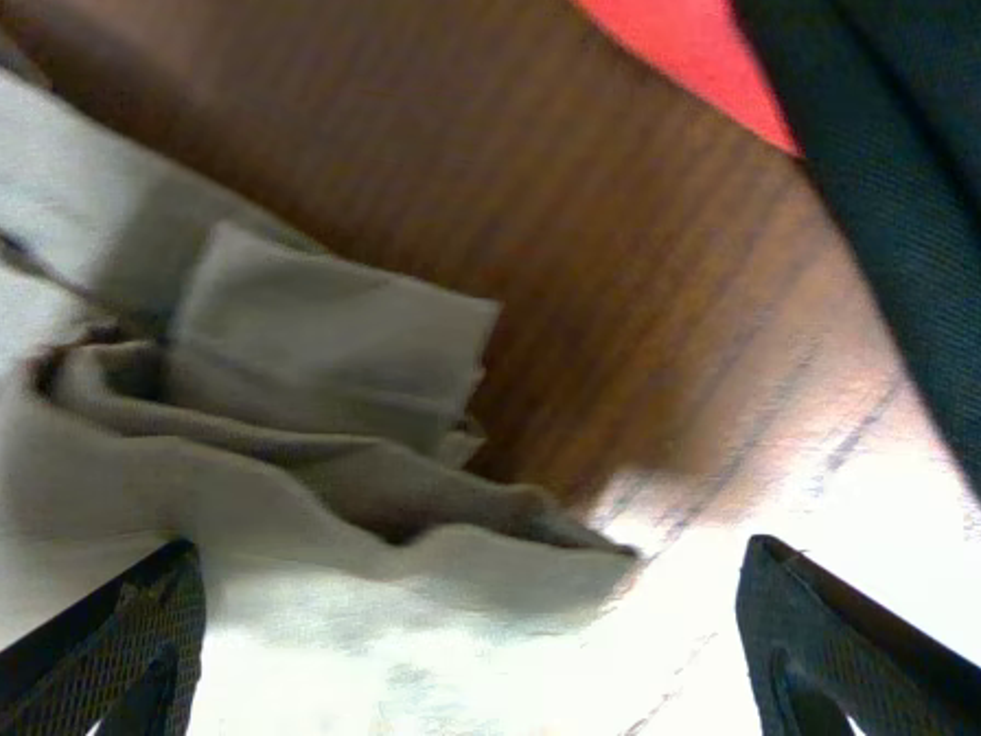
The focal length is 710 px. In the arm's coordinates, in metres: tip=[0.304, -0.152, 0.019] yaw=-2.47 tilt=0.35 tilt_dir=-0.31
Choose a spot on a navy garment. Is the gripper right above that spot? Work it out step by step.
Navy garment: pixel (966, 60)
Spot straight below the gripper: (466, 597)
Error right in the picture ≈ 0.060 m
Error up in the picture ≈ 0.071 m
Picture right, in the arm's axes = (cos(yaw), sin(yaw)) = (cos(-2.47), sin(-2.47)) = (-0.783, -0.622)
Picture up, in the arm's axes = (-sin(yaw), cos(yaw)) = (0.622, -0.783)
Move = error right × picture right + error up × picture up = 0.060 × (-0.783, -0.622) + 0.071 × (0.622, -0.783) = (-0.003, -0.093) m
Goal = tip + move = (0.304, -0.152) + (-0.003, -0.093) = (0.301, -0.245) m
Length of the move = √((-0.003)² + (-0.093)²) = 0.093 m
Lined up (within 0.02 m)? 0.093 ≥ 0.02, so no
